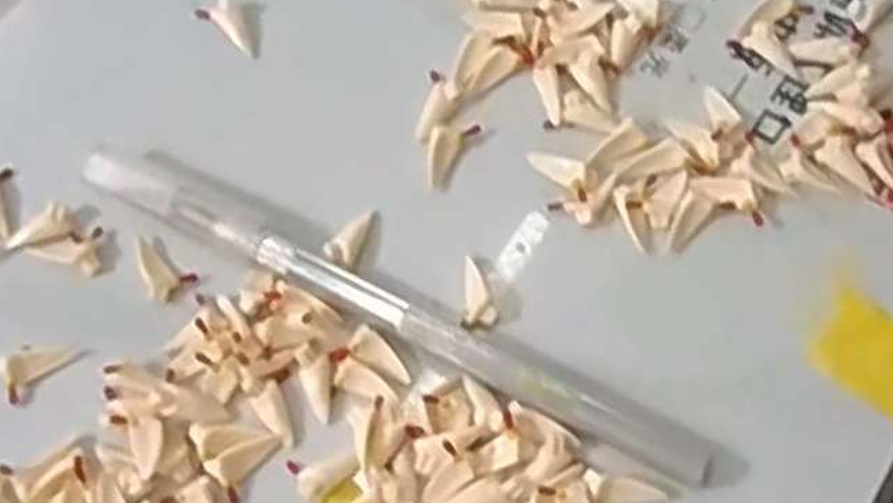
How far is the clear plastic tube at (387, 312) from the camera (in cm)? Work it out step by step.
Edge pixels: (94, 154), (714, 471)
True size: about 14.9 cm
Apparent size = sqrt((714 - 94)^2 + (471 - 154)^2) = 696 px
Focal length: about 1100 px
Depth = focal length * true size / apparent size = 1100 * 14.9 / 696 = 23.5 cm
